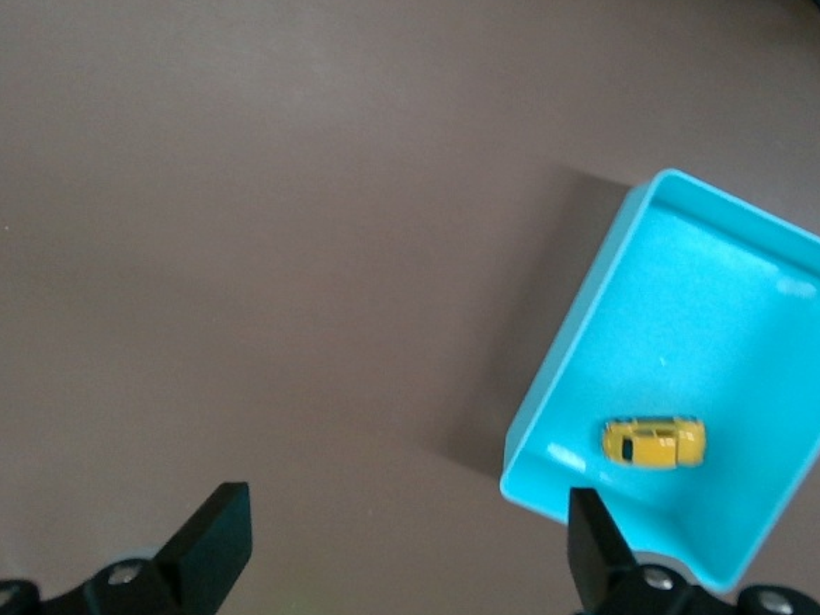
* **fingertip distance (the yellow beetle car) (cm):** 44
